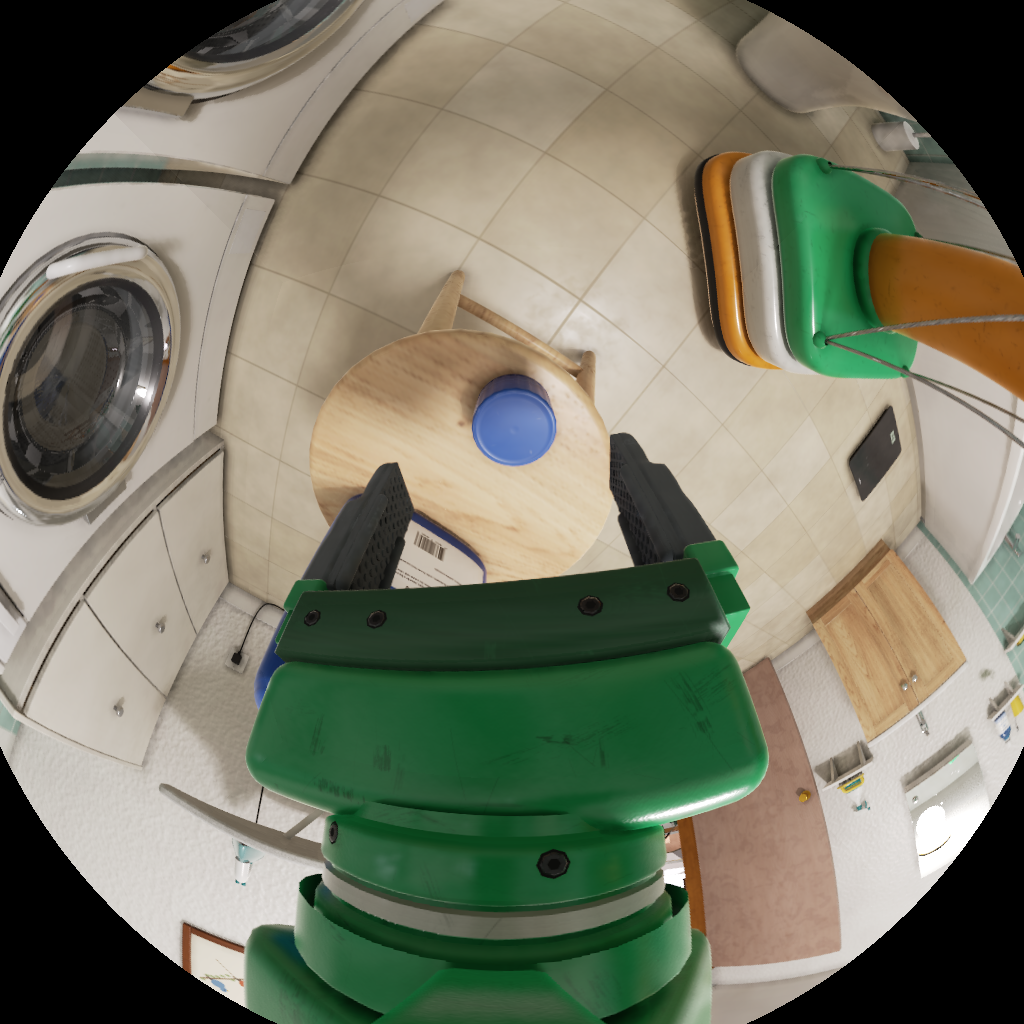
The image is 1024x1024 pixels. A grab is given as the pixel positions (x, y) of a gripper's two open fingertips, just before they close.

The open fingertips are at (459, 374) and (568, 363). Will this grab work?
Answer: No

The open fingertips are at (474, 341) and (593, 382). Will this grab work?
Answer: No

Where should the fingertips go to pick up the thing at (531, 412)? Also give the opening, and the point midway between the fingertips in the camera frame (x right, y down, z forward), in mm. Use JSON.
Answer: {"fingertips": [[462, 413], [566, 412]], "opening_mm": 77, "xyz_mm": [2, -73, 241]}

